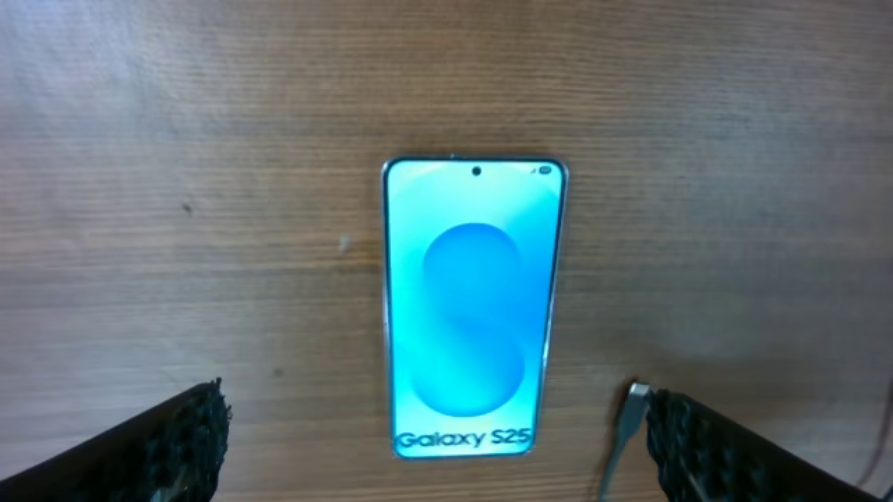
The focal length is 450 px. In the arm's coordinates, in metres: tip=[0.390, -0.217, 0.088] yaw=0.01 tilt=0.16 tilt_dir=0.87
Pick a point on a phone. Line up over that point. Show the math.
Phone: at (472, 208)
Going straight down, the gripper lands at: (421, 259)
Error right in the picture ≈ 0.019 m
Error up in the picture ≈ 0.021 m
Picture right, in the arm's axes = (cos(yaw), sin(yaw)) = (cos(0.01), sin(0.01)) = (1.000, 0.010)
Picture up, in the arm's axes = (-sin(yaw), cos(yaw)) = (-0.010, 1.000)
Move = error right × picture right + error up × picture up = 0.019 × (1.000, 0.010) + 0.021 × (-0.010, 1.000) = (0.019, 0.021) m
Target = tip + move = (0.390, -0.217) + (0.019, 0.021) = (0.409, -0.196) m
Length of the move = √(0.019² + 0.021²) = 0.028 m
Lined up already (within 0.02 m)? 0.028 ≥ 0.02, so no
